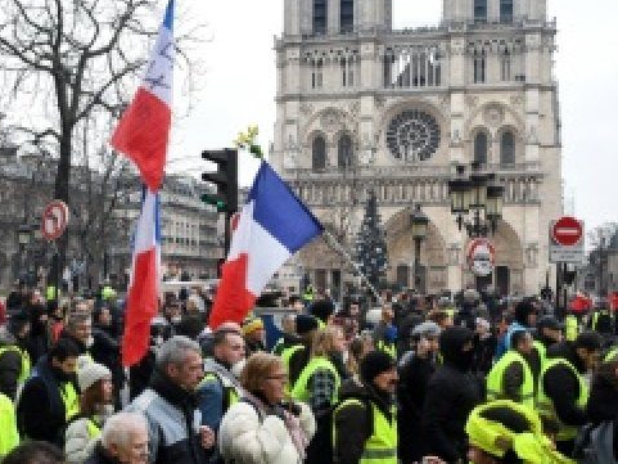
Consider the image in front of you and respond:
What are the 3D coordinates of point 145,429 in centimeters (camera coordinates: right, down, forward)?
(-64, 78, 417)

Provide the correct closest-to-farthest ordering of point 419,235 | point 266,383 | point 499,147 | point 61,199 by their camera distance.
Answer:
point 266,383, point 61,199, point 419,235, point 499,147

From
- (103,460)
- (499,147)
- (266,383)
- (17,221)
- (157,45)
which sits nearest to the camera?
(103,460)

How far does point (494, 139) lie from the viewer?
79.8 metres

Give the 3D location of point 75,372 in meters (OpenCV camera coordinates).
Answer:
(-1.50, 0.90, 6.75)

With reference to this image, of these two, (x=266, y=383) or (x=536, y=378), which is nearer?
(x=266, y=383)

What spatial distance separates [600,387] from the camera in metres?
6.00

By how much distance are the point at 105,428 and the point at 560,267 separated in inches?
690

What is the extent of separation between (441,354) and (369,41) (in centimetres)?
7466

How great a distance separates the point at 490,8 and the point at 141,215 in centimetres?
7621

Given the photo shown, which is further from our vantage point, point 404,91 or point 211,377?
point 404,91

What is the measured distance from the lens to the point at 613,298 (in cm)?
1881

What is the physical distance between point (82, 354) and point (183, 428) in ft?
11.9

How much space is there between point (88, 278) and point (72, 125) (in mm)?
18977

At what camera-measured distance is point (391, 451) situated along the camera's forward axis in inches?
257

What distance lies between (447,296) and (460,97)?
154 feet

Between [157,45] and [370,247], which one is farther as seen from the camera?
[370,247]

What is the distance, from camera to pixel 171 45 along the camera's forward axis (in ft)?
26.2

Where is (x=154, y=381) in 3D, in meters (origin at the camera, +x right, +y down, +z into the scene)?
(-0.78, 0.76, 5.37)

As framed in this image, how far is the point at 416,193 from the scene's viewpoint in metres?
79.8

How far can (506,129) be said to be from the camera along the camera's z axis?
79.9m

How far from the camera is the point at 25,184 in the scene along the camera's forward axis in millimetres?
45137

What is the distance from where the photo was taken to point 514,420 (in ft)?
14.5
